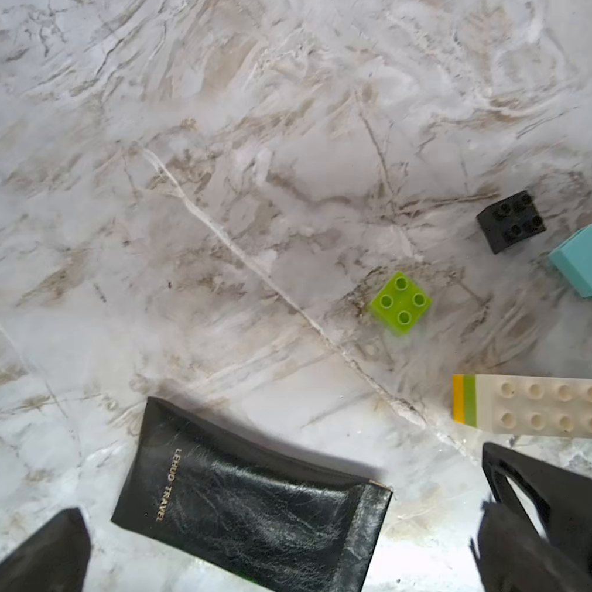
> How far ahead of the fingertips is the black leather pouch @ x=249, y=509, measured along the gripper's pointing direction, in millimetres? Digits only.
113
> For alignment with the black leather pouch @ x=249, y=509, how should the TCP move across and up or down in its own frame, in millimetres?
left by 21 / down by 144
